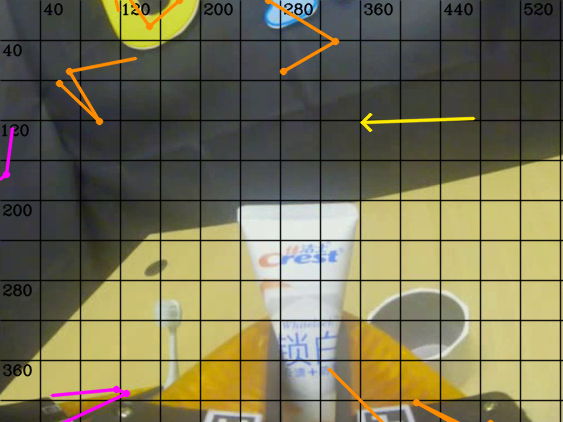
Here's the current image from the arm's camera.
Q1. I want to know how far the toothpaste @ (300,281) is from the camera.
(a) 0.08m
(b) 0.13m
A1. (b)

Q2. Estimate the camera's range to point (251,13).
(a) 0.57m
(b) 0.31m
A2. (a)

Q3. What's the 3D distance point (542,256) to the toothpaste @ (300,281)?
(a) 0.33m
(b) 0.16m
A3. (a)

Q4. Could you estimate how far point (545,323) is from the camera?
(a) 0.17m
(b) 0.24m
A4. (b)

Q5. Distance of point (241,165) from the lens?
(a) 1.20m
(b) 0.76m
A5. (b)

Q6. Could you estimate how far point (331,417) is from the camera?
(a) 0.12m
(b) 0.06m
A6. (a)

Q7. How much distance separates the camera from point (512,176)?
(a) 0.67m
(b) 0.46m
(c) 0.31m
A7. (b)

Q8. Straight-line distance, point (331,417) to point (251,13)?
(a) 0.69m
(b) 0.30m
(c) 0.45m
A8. (a)

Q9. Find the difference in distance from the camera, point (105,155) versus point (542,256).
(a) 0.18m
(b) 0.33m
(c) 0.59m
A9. (c)

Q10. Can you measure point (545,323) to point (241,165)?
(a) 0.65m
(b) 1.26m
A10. (a)

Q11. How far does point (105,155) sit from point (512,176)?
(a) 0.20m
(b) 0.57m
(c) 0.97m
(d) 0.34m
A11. (c)

